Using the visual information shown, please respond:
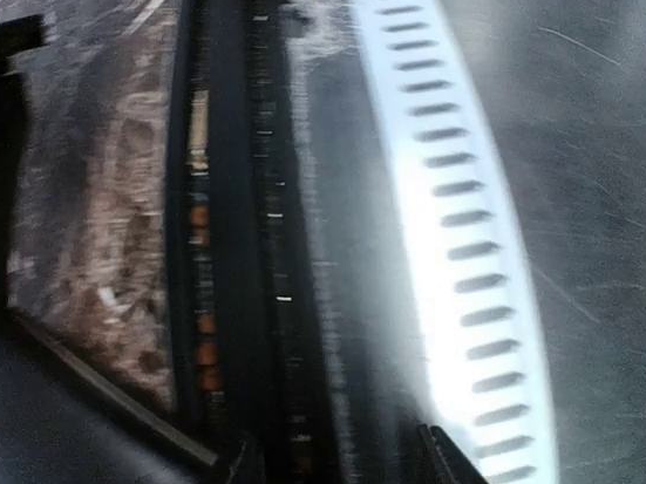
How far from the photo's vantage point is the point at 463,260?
0.408 ft

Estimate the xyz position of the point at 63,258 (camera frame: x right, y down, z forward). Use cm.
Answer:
(-11.5, 0.8, 15.3)

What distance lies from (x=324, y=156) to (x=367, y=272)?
0.044 m

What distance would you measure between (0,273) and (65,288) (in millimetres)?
45

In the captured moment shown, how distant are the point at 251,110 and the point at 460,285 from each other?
0.104 meters

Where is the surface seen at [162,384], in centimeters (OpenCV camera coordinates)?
(-5.9, 5.2, 13.3)

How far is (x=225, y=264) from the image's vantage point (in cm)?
14.0

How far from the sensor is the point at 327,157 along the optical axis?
14.1cm

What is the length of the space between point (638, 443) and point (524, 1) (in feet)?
0.620

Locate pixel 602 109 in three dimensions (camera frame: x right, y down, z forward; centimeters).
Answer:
(11.2, -5.3, 12.9)

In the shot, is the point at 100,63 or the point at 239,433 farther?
the point at 100,63

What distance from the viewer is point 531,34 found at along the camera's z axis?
0.141 m

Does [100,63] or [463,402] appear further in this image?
[100,63]

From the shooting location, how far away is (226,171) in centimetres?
14.9

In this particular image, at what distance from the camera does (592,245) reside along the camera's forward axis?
0.385 feet

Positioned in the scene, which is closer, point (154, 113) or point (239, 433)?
point (239, 433)

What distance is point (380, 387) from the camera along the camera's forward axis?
119mm

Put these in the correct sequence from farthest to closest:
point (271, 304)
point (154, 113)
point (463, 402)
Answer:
point (154, 113)
point (271, 304)
point (463, 402)

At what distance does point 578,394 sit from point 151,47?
236 millimetres

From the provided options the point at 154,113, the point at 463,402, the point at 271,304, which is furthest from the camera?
the point at 154,113

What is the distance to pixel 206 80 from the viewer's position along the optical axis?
163 millimetres

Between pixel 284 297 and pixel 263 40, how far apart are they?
4.44 inches

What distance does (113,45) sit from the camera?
18.2 cm
